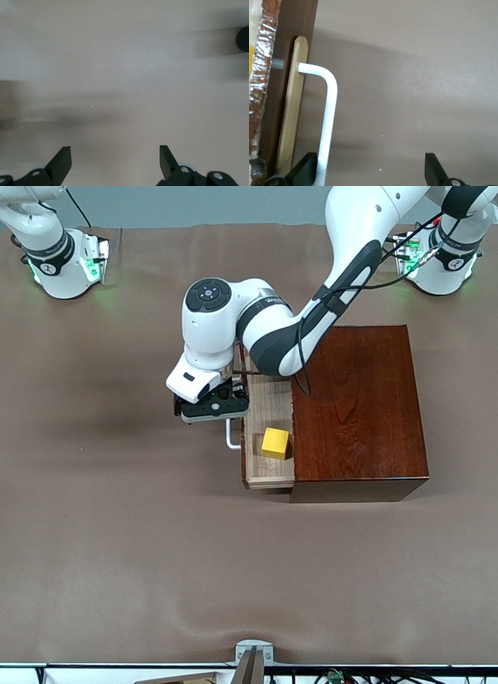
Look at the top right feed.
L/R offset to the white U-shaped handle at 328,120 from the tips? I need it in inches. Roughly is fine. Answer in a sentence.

With respect to the gripper tips, the lateral displacement of the white U-shaped handle at 328,120 is 1 inch to the left.

